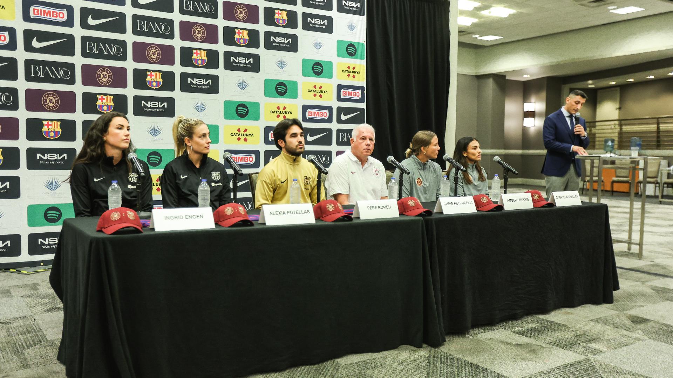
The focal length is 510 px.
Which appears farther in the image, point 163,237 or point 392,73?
point 392,73

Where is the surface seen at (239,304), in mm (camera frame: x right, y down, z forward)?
(-356, 422, 1873)

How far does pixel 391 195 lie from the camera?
341cm

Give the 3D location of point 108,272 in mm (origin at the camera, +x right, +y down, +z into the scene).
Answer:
(-729, 267, 1637)

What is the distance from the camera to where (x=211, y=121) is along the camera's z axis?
4.45 metres

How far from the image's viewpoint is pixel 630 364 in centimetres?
211

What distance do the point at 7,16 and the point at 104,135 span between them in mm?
1931

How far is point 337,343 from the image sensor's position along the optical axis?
210 cm

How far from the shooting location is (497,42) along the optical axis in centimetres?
1130

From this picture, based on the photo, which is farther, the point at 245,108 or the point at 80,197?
the point at 245,108

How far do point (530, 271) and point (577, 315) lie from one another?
1.32 ft

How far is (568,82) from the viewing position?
12.7 meters

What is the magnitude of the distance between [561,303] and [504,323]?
462 mm

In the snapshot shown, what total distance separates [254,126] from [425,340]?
2.90 metres

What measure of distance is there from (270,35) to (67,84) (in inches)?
69.0

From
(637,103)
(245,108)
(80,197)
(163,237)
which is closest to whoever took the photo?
(163,237)

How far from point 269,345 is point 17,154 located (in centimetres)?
293

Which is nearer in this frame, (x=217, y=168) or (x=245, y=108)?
(x=217, y=168)

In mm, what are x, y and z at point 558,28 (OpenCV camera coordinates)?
(4339, -3138, 10023)

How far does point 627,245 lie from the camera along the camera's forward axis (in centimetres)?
498

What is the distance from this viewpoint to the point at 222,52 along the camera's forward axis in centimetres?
447

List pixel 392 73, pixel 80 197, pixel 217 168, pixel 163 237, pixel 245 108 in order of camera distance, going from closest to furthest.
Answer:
1. pixel 163 237
2. pixel 80 197
3. pixel 217 168
4. pixel 245 108
5. pixel 392 73

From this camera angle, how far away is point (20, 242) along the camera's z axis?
12.6 ft
